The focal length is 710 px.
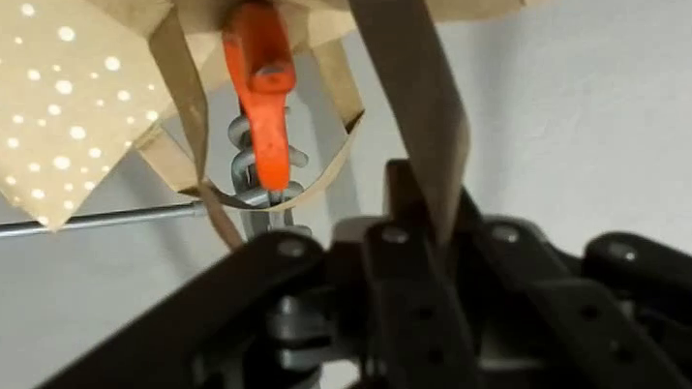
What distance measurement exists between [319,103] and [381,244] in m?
0.59

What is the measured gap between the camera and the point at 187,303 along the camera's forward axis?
0.11 metres

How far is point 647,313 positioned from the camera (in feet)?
0.41

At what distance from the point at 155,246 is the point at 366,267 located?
67.7cm

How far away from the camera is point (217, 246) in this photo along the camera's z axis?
28.58 inches

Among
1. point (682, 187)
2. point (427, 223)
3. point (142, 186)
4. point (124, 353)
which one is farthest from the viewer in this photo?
point (142, 186)

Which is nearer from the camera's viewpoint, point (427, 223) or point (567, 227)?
point (427, 223)

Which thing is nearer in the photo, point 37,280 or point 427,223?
point 427,223

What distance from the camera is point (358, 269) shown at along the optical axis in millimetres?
125

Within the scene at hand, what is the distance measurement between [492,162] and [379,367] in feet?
1.77

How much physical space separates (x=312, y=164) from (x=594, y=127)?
0.26 metres

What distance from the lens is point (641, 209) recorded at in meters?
0.56

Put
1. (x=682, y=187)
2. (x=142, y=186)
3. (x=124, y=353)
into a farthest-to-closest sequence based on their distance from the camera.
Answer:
1. (x=142, y=186)
2. (x=682, y=187)
3. (x=124, y=353)

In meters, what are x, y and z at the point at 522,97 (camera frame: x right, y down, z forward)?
(0.150, -0.084, 0.616)

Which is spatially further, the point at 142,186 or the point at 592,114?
the point at 142,186

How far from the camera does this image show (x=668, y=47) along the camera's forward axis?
0.57 meters

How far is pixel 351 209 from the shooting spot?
66.8 cm

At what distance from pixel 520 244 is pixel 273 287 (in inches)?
1.87

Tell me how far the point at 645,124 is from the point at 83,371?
21.60 inches

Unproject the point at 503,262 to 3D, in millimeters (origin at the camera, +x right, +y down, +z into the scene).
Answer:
(27, 12, 128)

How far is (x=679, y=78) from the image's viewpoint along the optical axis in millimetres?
563

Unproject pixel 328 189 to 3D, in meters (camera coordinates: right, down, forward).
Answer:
(-0.018, -0.006, 0.683)

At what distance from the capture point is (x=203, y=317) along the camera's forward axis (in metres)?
0.11
